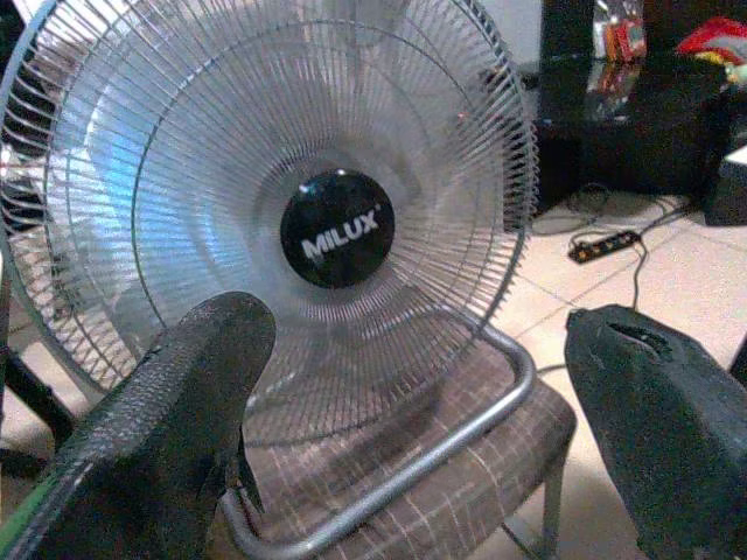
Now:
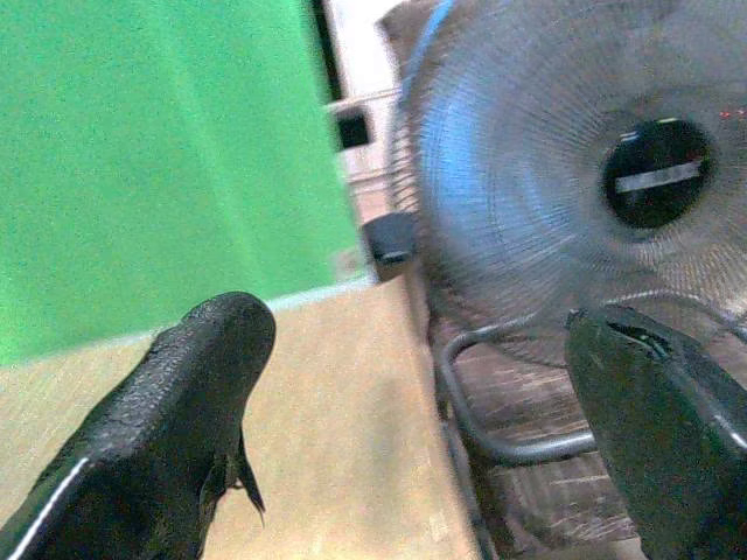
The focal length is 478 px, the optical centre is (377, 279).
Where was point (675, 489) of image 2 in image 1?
on the gripper
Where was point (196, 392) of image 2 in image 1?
on the gripper
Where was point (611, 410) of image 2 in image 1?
on the gripper
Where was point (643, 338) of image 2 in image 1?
on the gripper
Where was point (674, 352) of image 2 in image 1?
on the gripper
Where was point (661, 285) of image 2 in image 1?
[418, 320]
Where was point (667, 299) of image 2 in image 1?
[426, 333]
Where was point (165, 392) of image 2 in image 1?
on the gripper
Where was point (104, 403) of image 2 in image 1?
on the gripper
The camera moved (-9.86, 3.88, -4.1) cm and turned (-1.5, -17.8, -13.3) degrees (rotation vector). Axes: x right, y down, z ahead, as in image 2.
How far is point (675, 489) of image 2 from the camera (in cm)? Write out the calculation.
Match in image 1: it moves with the camera, so can't triangulate
Estimated depth ~ 6.9 cm
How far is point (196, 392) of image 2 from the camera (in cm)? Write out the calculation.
Match in image 1: it moves with the camera, so can't triangulate
Estimated depth ~ 7.0 cm
